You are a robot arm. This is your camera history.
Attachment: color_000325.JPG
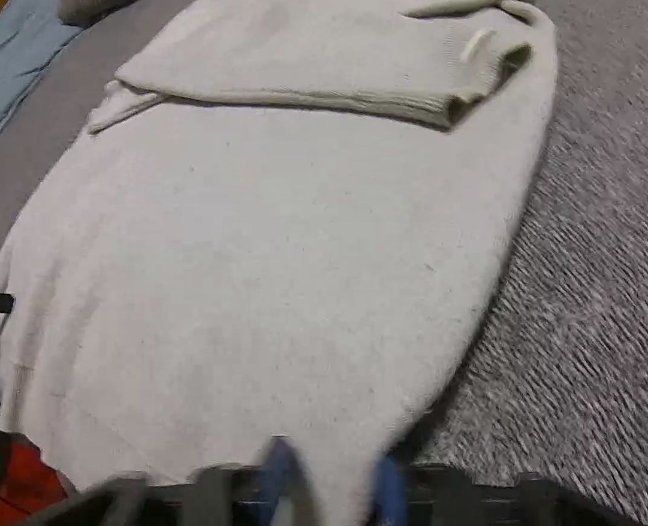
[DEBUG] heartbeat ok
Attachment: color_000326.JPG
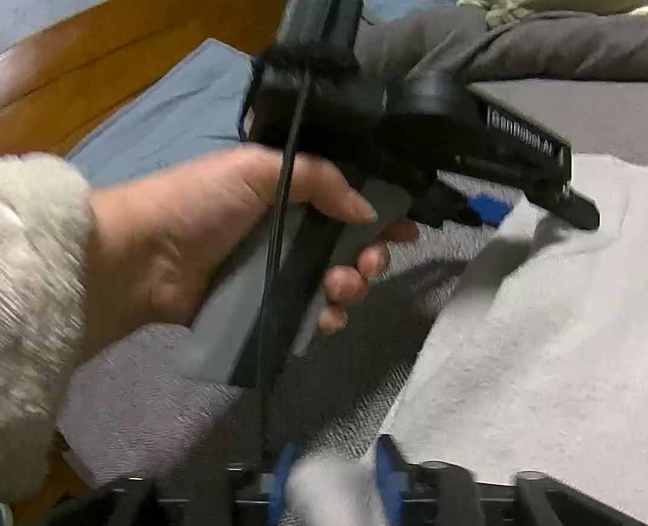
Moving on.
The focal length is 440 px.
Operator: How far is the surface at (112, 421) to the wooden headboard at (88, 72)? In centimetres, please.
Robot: 116.5cm
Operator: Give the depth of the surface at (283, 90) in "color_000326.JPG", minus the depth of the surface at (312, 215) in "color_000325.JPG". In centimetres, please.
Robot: -3.7cm
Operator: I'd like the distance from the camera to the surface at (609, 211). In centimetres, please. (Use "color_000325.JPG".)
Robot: 16.6cm
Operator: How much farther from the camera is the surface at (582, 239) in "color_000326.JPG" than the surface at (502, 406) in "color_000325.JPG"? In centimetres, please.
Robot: 9.8cm
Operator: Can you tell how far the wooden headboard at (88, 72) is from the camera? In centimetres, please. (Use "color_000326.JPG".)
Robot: 109.7cm
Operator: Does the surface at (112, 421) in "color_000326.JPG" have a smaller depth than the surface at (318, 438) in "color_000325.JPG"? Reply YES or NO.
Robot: NO
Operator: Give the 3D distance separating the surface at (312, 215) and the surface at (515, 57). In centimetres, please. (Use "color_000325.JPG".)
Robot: 15.2cm
